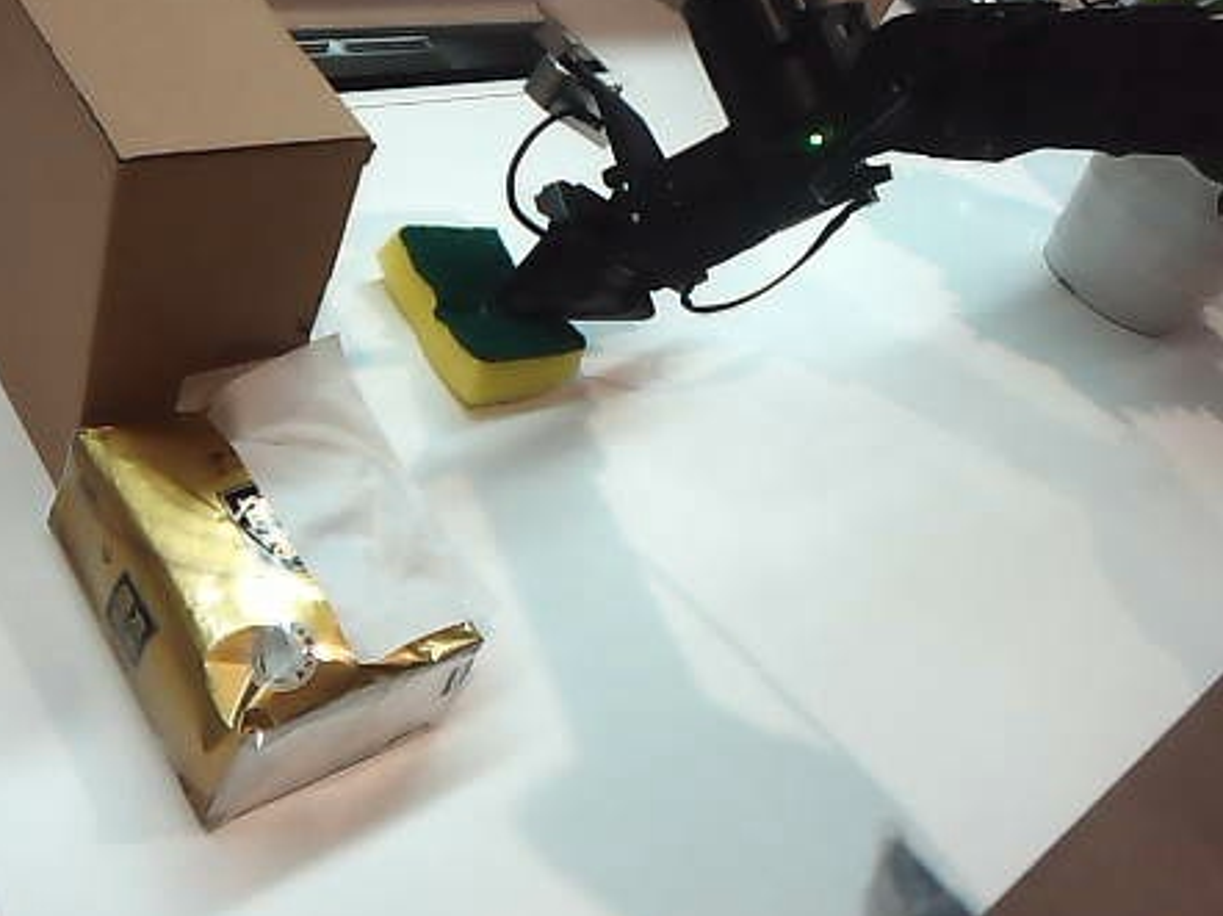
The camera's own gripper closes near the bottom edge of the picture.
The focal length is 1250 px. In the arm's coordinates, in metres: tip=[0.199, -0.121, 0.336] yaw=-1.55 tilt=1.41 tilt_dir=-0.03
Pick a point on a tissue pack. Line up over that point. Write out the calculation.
Tissue pack: pixel (255, 690)
Going straight down, the gripper lands: below the image
Gap right in the image ≈ -0.008 m
Gap up in the image ≈ 0.200 m
Image right, in the arm's axes = (cos(yaw), sin(yaw)) = (cos(-1.55), sin(-1.55)) = (0.021, -1.000)
Image up, in the arm's axes = (-sin(yaw), cos(yaw)) = (1.000, 0.021)
Move = gap right × image right + gap up × image up = -0.008 × (0.021, -1.000) + 0.200 × (1.000, 0.021) = (0.200, 0.012) m
New position = tip + move = (0.199, -0.121) + (0.200, 0.012) = (0.399, -0.109) m
Length of the move = √(0.200² + 0.012²) = 0.200 m
Lined up already (within 0.02 m)? 0.200 ≥ 0.02, so no
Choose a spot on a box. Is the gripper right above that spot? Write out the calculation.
Box: pixel (120, 156)
Going straight down, the gripper lands: below the image
Gap right in the image ≈ -0.085 m
Gap up in the image ≈ 0.285 m
Image right, in the arm's axes = (cos(yaw), sin(yaw)) = (cos(-1.55), sin(-1.55)) = (0.021, -1.000)
Image up, in the arm's axes = (-sin(yaw), cos(yaw)) = (1.000, 0.021)
Move = gap right × image right + gap up × image up = -0.085 × (0.021, -1.000) + 0.285 × (1.000, 0.021) = (0.283, 0.091) m
New position = tip + move = (0.199, -0.121) + (0.283, 0.091) = (0.482, -0.030) m
Length of the move = √(0.283² + 0.091²) = 0.297 m
Lined up (within 0.02 m)? 0.297 ≥ 0.02, so no
